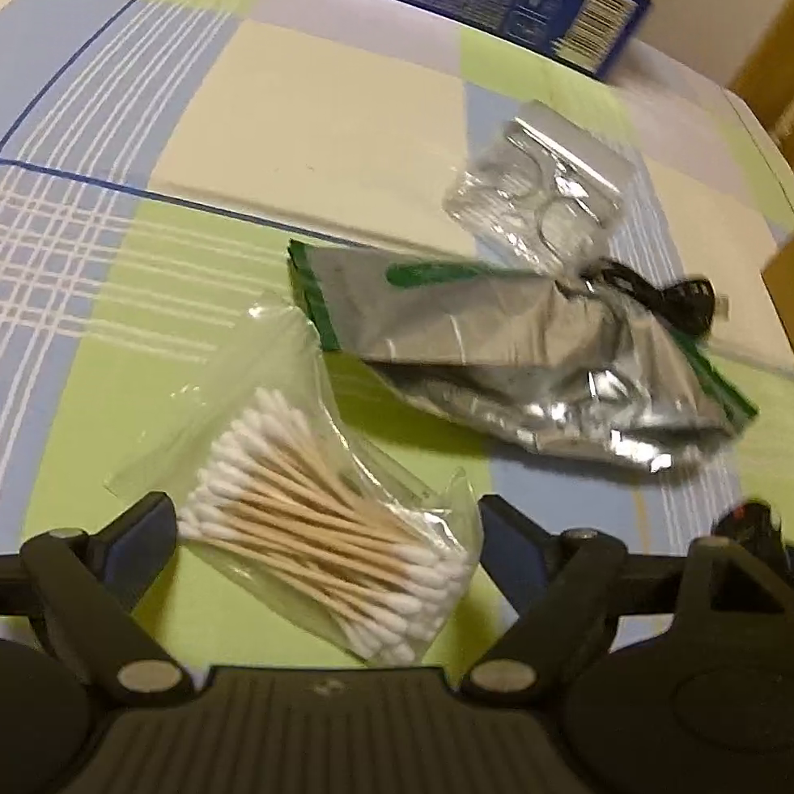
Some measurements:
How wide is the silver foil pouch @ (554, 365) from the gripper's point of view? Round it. 6 centimeters
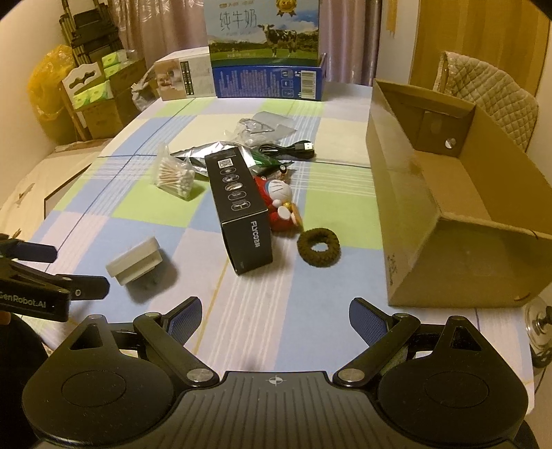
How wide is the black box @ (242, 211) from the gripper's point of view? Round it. 4 centimeters
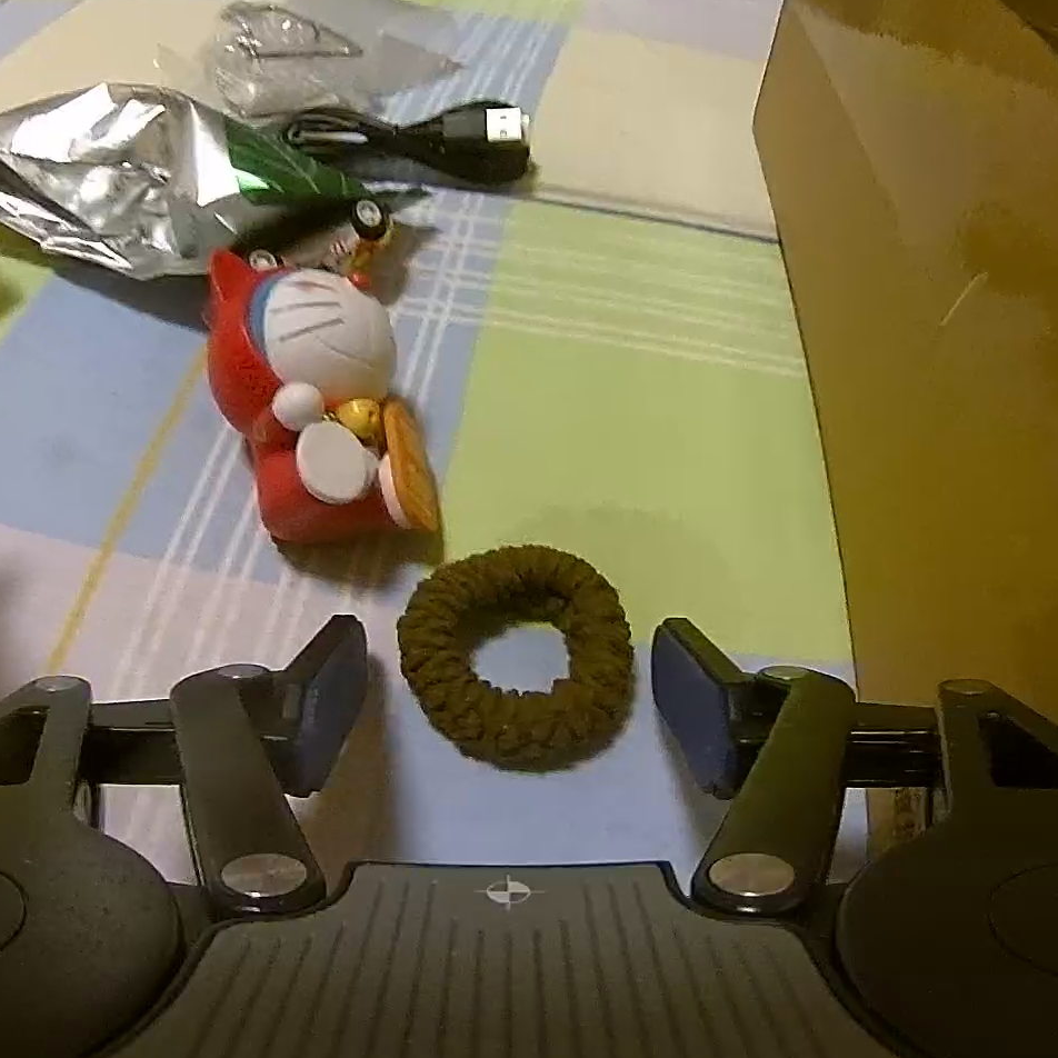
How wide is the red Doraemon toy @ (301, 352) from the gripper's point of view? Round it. 4 centimeters
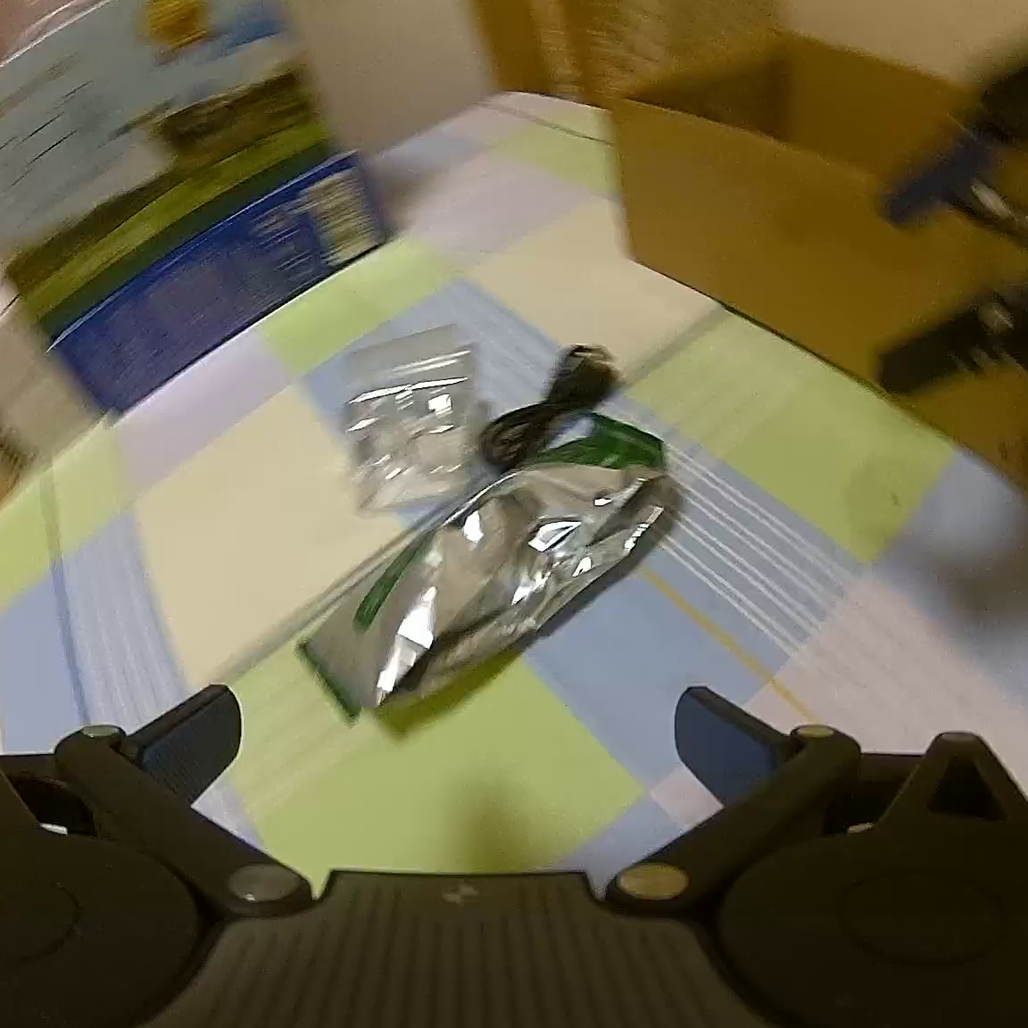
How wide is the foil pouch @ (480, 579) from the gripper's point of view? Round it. 6 centimeters
